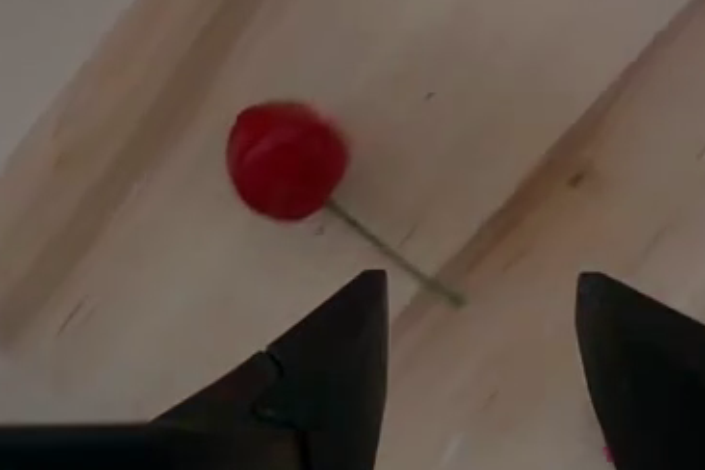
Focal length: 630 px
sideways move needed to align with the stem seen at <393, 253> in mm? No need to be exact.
From here, 18 mm left.
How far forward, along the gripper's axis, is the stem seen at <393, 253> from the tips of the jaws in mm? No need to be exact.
About 40 mm.
